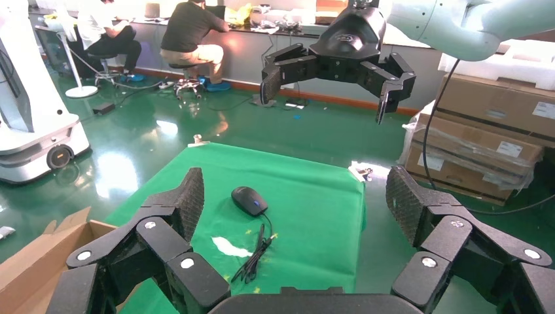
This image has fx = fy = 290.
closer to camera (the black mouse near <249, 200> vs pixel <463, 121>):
The black mouse near <249, 200>.
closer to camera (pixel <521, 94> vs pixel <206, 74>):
Pixel <521, 94>.
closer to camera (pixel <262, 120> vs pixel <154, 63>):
Pixel <262, 120>.
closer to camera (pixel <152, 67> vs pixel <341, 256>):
Pixel <341, 256>.
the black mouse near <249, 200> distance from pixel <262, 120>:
2.12m.
